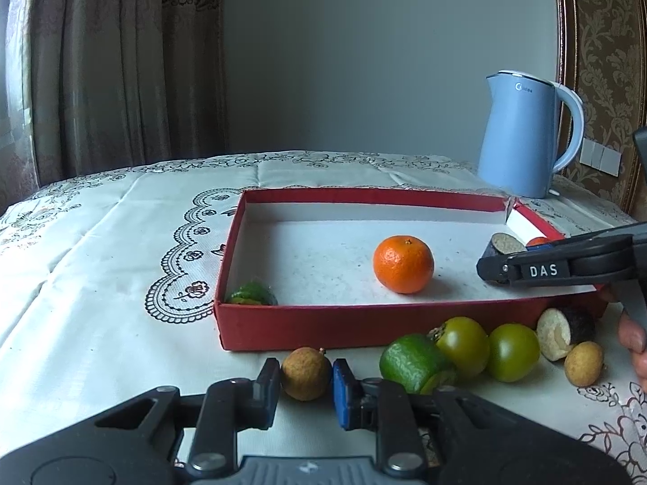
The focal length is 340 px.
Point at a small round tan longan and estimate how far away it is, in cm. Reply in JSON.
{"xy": [305, 372], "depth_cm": 14.5}
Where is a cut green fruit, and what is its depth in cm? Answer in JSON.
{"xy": [414, 363], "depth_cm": 14.5}
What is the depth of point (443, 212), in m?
0.34
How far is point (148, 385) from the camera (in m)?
0.16
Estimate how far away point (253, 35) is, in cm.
101.0
